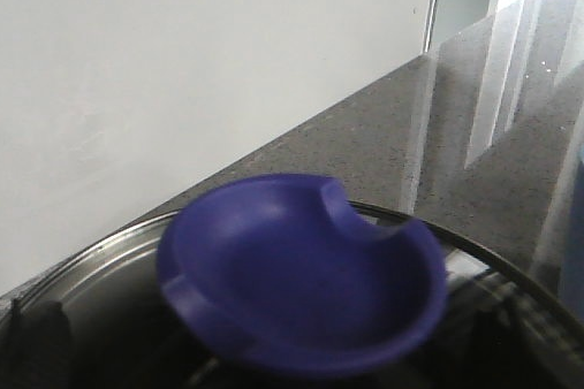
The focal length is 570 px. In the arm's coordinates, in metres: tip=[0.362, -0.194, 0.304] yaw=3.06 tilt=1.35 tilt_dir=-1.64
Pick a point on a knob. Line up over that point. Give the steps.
Knob: at (306, 275)
Spot straight below the gripper: (269, 345)
Gap right in the picture ≈ 0.008 m
Gap up in the picture ≈ 0.019 m
Picture right, in the arm's axes = (cos(yaw), sin(yaw)) = (cos(3.06), sin(3.06)) = (-0.997, 0.082)
Picture up, in the arm's axes = (-sin(yaw), cos(yaw)) = (-0.082, -0.997)
Move = gap right · picture right + gap up · picture up = 0.008 · (-0.997, 0.082) + 0.019 · (-0.082, -0.997) = (-0.010, -0.018) m
Target = tip + move = (0.362, -0.194) + (-0.010, -0.018) = (0.352, -0.212) m
Length of the move = √((-0.010)² + (-0.018)²) = 0.021 m
Lined up before the move (within 0.02 m)? 0.021 ≥ 0.02, so no
